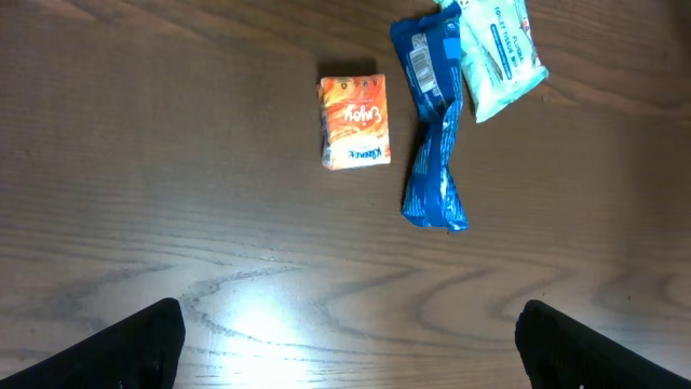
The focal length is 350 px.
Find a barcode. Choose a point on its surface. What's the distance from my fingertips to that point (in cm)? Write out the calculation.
Where the fingertips would meet: at (344, 319), depth ~ 9.5 cm
Barcode: at (421, 59), depth ~ 29.0 cm
Ahead = object depth - fingertip depth = 29.0 - 9.5 = 19.5 cm
Right of the fingertips ~ 6.2 cm
Down from the fingertips ~ -14.6 cm
Total distance = sqrt(ahead**2 + right**2 + down**2) = sqrt(19.5**2 + 6.2**2 + (-14.6)**2) = 25.1 cm
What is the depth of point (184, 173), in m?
0.282
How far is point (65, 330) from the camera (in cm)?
27.3
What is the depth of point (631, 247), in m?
0.420
